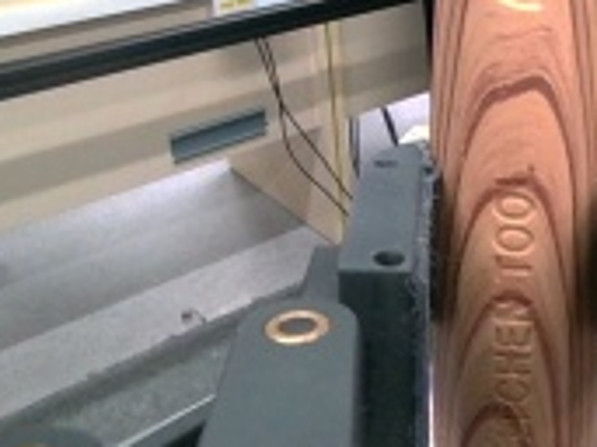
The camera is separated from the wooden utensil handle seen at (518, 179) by 0.09 m.
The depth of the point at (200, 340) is 1.69 m.
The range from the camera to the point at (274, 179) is 2.11 m.
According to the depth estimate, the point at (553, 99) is 0.09 m from the camera.
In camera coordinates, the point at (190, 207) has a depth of 2.18 m.
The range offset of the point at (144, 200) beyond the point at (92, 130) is 0.72 m.
